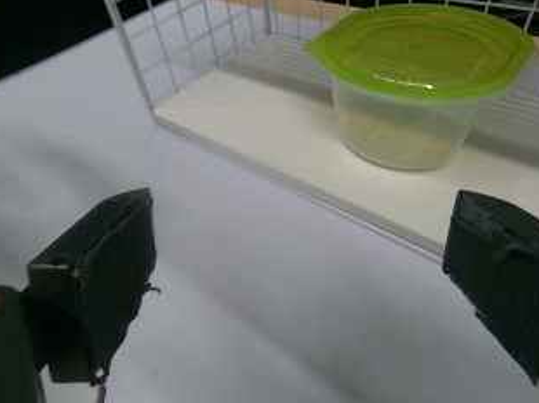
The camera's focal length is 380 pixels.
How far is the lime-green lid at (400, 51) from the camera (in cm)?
18.5
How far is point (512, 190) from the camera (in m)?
0.204
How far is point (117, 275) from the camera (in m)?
0.074
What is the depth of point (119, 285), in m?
0.075
